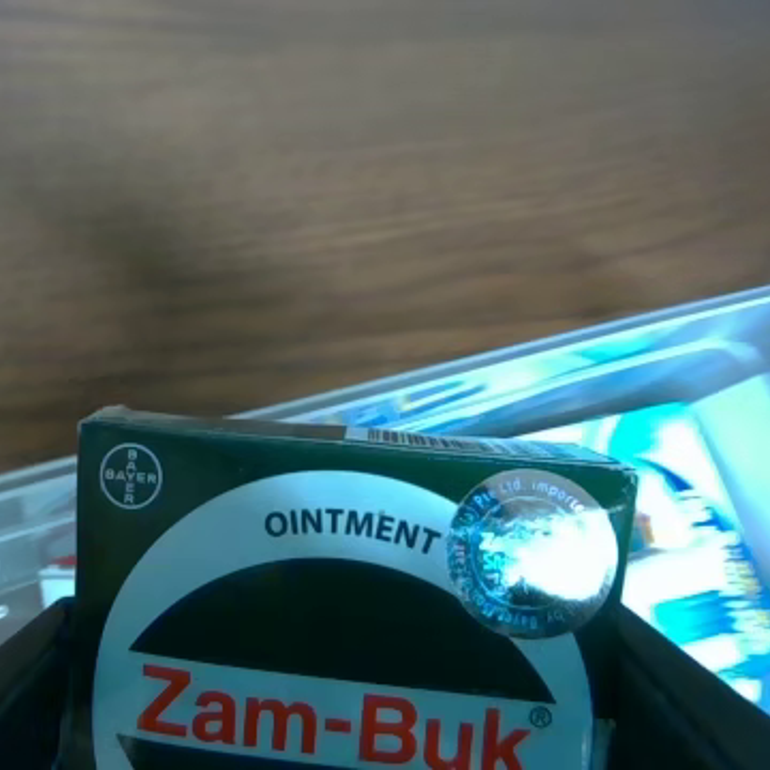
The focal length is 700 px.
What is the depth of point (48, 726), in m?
0.079
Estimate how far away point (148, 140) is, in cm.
30.7
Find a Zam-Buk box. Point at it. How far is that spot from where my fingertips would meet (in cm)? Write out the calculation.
Where the fingertips would meet: pixel (306, 633), depth ≈ 9.5 cm
Zam-Buk box: pixel (347, 595), depth ≈ 7.7 cm
Ahead = object depth - fingertip depth = 7.7 - 9.5 = -1.8 cm
Right of the fingertips ≈ 0.5 cm
Down from the fingertips ≈ -1.1 cm
Straight-line distance = sqrt(ahead^2 + right^2 + down^2) = sqrt((-1.8)^2 + 0.5^2 + (-1.1)^2) = 2.2 cm
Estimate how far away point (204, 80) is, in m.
0.325
